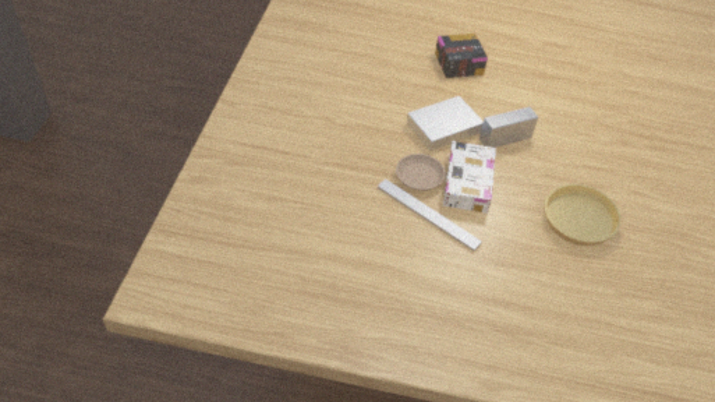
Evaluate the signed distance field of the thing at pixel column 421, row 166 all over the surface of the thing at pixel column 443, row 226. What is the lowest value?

About 0.008 m.

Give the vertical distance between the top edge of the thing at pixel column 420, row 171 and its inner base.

About 0.010 m.

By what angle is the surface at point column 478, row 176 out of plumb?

About 90 deg.

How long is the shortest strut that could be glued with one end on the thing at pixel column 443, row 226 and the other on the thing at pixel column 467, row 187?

About 0.020 m.

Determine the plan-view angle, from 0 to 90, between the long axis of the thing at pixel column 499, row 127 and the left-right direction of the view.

About 23 deg.

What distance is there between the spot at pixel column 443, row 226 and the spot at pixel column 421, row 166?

About 0.119 m.

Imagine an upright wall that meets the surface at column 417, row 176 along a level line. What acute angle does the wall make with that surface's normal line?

About 1 deg.

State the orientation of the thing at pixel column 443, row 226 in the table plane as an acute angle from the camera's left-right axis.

About 40 deg.

